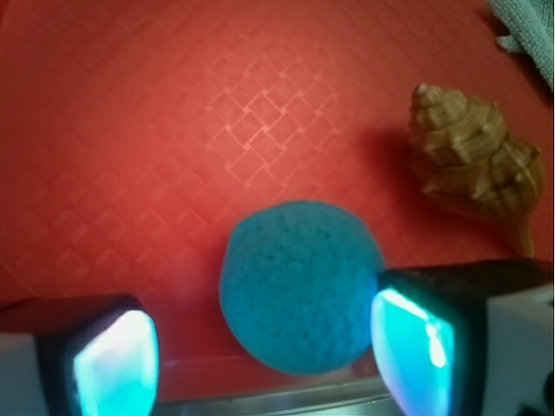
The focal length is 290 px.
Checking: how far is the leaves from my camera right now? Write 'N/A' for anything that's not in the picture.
N/A
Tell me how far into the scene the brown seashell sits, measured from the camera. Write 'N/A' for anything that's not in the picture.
82 mm
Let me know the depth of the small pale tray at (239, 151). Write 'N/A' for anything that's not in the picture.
N/A
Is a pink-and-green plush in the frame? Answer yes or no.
no
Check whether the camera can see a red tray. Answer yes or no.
yes
